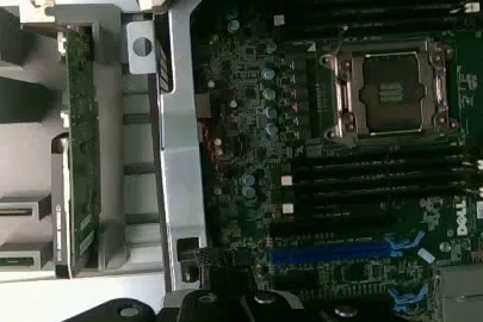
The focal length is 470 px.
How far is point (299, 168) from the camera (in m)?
0.35
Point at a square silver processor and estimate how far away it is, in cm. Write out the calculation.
Location: (391, 96)
Edges: (334, 96), (446, 87)
Apparent size = sqrt((446 - 334)**2 + (96 - 87)**2) = 112 px
Actual size ~ 8.5 cm
Distance = focal length * actual size / apparent size = 470 * 8.5 / 112 = 35.7 cm
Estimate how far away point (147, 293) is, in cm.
37.1
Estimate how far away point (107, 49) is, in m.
0.37
